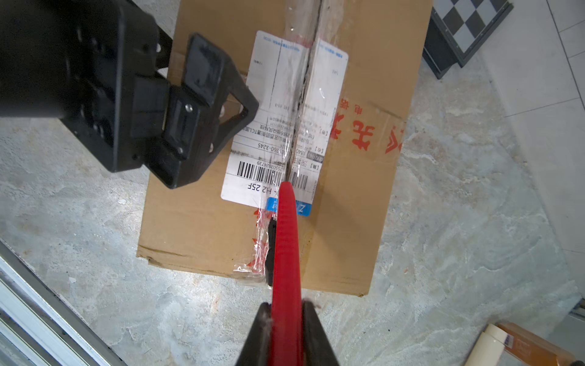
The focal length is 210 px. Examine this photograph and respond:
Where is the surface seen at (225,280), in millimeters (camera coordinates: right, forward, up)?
(-81, 297, -111)

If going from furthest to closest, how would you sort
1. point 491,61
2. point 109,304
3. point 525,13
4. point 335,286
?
point 491,61 → point 525,13 → point 109,304 → point 335,286

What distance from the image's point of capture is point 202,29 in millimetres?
151

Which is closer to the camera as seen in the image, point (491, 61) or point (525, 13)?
point (525, 13)

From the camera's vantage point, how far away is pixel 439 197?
0.356 meters

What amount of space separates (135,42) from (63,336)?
368mm

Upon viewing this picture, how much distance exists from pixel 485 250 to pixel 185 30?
54.9 cm

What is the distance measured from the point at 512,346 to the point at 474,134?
0.361 m

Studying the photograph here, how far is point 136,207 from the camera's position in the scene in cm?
26.9

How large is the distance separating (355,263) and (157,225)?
16.9 centimetres

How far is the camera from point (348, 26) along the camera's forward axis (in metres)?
0.166

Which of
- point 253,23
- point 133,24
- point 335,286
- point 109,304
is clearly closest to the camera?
point 133,24

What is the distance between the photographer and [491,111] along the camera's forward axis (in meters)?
0.364

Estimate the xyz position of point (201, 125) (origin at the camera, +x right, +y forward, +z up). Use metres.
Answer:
(-0.039, 0.099, 0.033)

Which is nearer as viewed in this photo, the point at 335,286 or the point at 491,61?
the point at 335,286

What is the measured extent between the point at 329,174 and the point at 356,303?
0.851ft

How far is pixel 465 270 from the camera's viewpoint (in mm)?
377

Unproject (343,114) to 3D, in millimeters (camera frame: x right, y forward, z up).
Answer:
(51, 171, 65)

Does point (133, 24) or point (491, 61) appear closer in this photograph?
point (133, 24)

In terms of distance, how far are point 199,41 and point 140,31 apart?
0.075 ft

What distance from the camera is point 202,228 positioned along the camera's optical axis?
0.164 meters

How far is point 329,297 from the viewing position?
33.0cm

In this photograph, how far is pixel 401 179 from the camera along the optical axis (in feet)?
1.112
